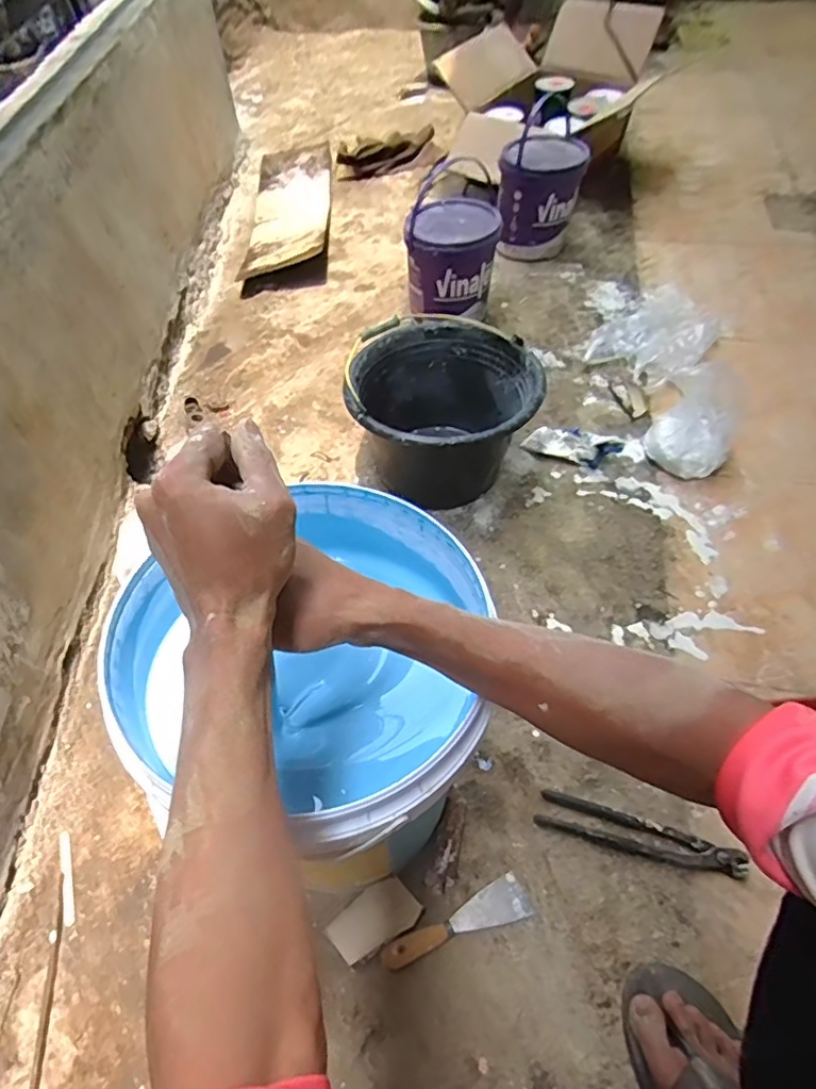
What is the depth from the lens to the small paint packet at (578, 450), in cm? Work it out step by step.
Edge pixels: (530, 433), (619, 454)
Actual size across the line of sight ~ 15.9 cm
Size in the image = sqrt((619 - 530)**2 + (454 - 433)**2) = 91 px
Focal length ~ 590 px
Depth = focal length * actual size / size in the image = 590 * 15.9 / 91 = 103.1 cm
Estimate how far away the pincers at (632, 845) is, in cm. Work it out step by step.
Edge pixels: (540, 797), (748, 865)
Actual size across the line of sight ~ 25.4 cm
Size in the image = sqrt((748 - 540)**2 + (865 - 797)**2) = 219 px
Depth = focal length * actual size / size in the image = 590 * 25.4 / 219 = 68.4 cm
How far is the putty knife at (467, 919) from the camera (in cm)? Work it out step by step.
Edge pixels: (382, 963), (525, 891)
Actual size across the line of sight ~ 17.6 cm
Size in the image = sqrt((525 - 382)**2 + (963 - 891)**2) = 160 px
Depth = focal length * actual size / size in the image = 590 * 17.6 / 160 = 64.9 cm
